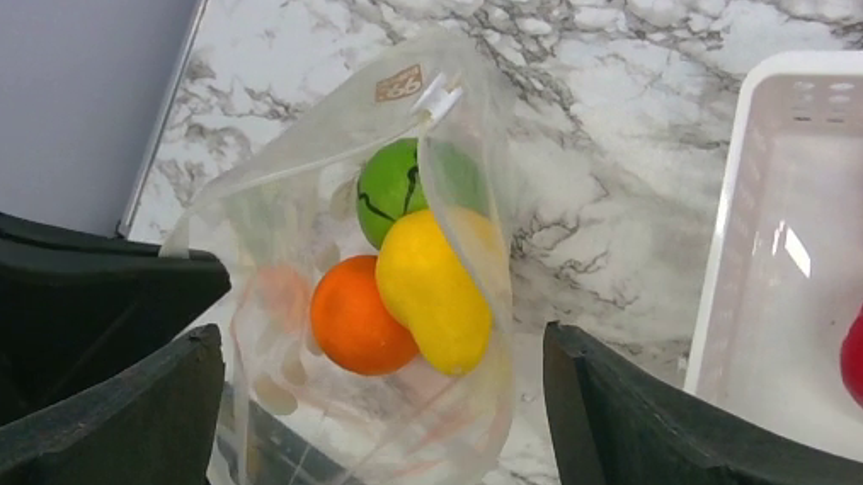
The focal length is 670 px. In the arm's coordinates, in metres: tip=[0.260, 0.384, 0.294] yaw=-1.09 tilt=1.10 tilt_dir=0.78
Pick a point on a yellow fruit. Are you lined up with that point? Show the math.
Yellow fruit: at (433, 290)
Where the gripper would land if lowered vertically: (645, 349)
Gap right in the picture ≈ -0.078 m
Gap up in the picture ≈ 0.030 m
Picture right, in the arm's axes = (cos(yaw), sin(yaw)) = (cos(-1.09), sin(-1.09)) = (0.462, -0.887)
Picture up, in the arm's axes = (-sin(yaw), cos(yaw)) = (0.887, 0.462)
Move = gap right × picture right + gap up × picture up = -0.078 × (0.462, -0.887) + 0.030 × (0.887, 0.462) = (-0.009, 0.083) m
New position = tip + move = (0.260, 0.384) + (-0.009, 0.083) = (0.251, 0.467) m
Length of the move = √((-0.009)² + 0.083²) = 0.083 m
Lined up (within 0.02 m)? 0.083 ≥ 0.02, so no
